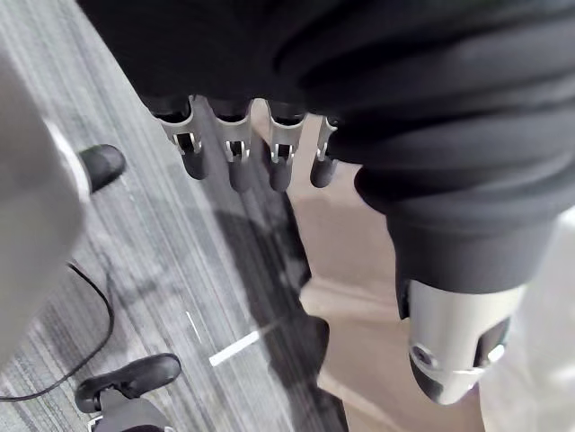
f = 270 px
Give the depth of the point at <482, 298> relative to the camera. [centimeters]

approx. 6.9 centimeters

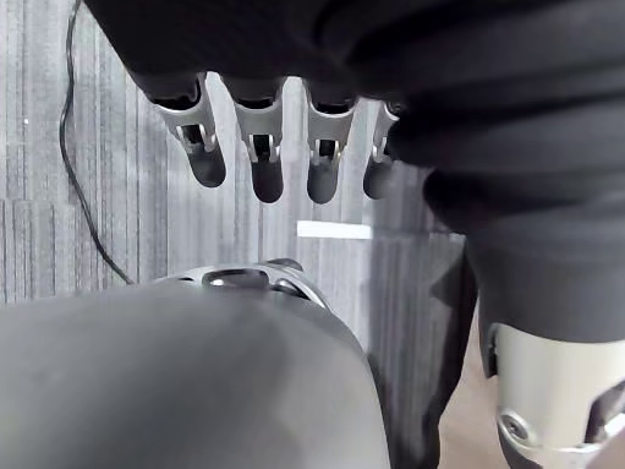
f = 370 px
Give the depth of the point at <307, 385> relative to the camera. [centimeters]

approx. 15.6 centimeters

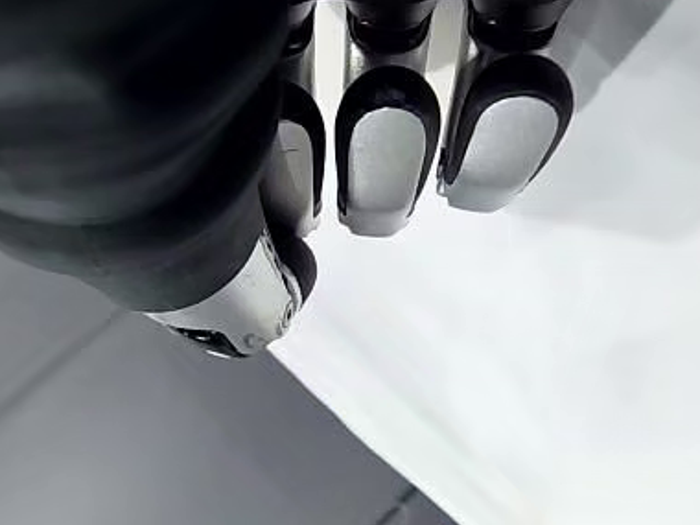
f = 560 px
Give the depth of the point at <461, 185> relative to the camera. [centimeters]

approx. 12.1 centimeters

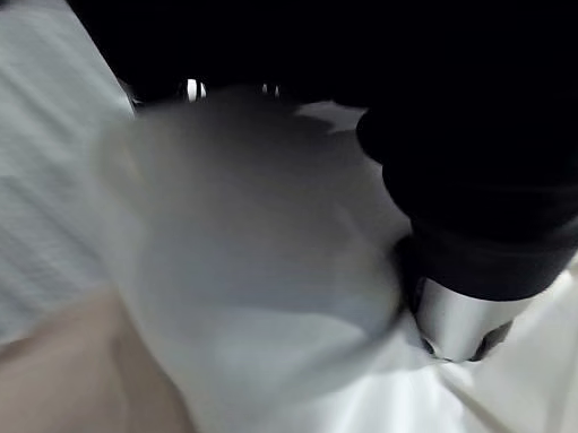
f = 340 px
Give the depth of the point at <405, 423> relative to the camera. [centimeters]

approx. 8.1 centimeters

